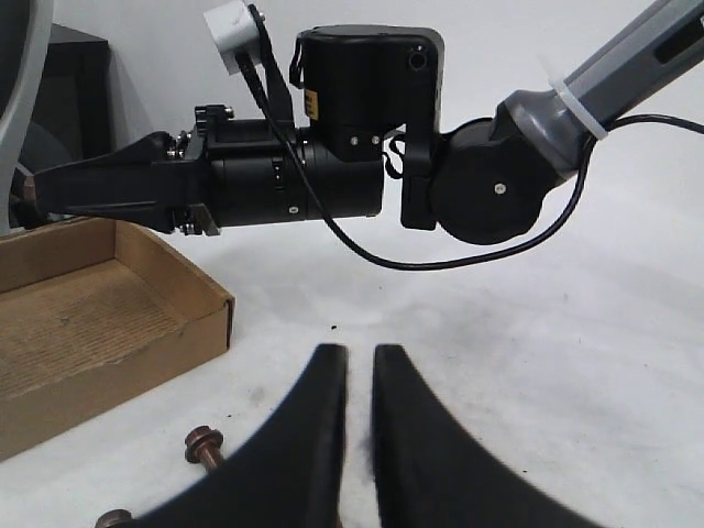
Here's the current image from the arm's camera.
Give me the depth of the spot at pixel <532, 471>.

It's about 30.0 cm away.

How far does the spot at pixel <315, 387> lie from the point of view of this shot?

Roughly 9.4 cm from the viewpoint.

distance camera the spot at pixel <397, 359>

About 10.7 cm.

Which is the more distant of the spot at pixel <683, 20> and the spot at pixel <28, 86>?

The spot at pixel <28, 86> is deeper.

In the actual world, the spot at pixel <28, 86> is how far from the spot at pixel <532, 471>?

approx 71.6 cm

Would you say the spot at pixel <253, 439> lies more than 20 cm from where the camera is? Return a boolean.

False

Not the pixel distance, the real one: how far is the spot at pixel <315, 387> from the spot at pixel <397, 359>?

Around 2.0 cm.

